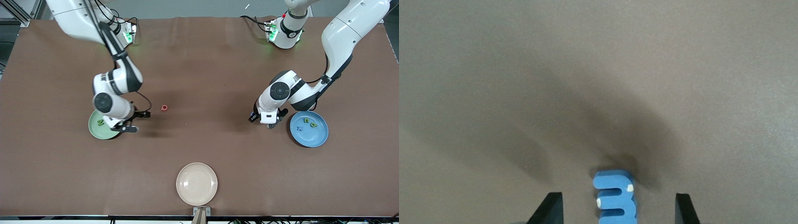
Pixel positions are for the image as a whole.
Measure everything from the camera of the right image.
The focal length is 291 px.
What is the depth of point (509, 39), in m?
0.168
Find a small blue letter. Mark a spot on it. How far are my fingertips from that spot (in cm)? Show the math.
Where the fingertips would meet: pixel (618, 216), depth ≈ 16.4 cm
Small blue letter: pixel (614, 201), depth ≈ 17.4 cm
Ahead = object depth - fingertip depth = 17.4 - 16.4 = 1.0 cm
Right of the fingertips ≈ -0.3 cm
Down from the fingertips ≈ -0.6 cm
Straight-line distance = sqrt(ahead^2 + right^2 + down^2) = sqrt(1.0^2 + (-0.3)^2 + (-0.6)^2) = 1.2 cm
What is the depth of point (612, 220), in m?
0.177
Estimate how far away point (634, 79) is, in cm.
16.8
